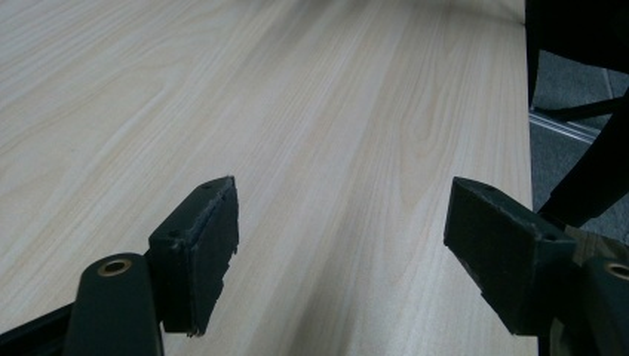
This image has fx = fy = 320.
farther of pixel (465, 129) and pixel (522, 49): pixel (522, 49)
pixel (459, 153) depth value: 20.2 cm
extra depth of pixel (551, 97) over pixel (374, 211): 126.2 cm
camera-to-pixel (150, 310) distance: 5.3 cm
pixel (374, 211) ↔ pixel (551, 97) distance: 167.2 cm
